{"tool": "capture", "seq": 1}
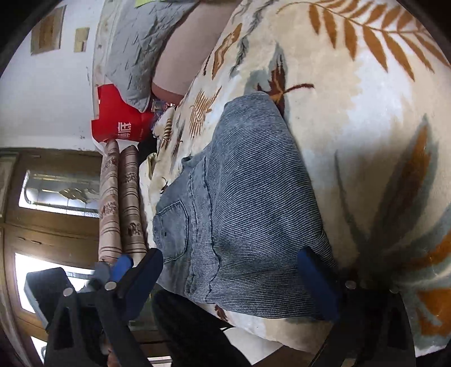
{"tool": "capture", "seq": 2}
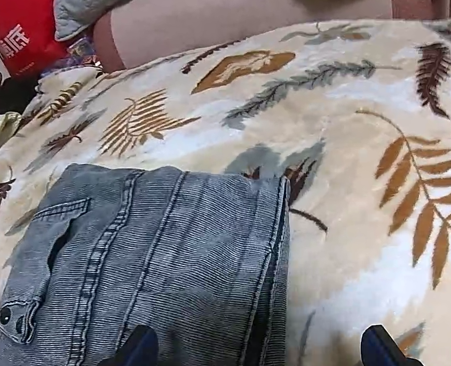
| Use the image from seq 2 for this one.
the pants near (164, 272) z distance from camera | 6 inches. |
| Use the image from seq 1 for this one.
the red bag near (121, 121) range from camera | 26 inches. |
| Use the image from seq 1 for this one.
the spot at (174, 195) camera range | 13 inches. |
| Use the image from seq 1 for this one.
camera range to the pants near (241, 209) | 5 inches. |
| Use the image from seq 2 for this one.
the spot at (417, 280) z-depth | 6 inches. |
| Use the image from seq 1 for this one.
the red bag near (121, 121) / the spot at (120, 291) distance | 34 inches. |
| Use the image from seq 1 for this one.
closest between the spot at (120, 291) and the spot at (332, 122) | The spot at (120, 291). |
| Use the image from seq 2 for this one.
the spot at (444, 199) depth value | 7 inches. |
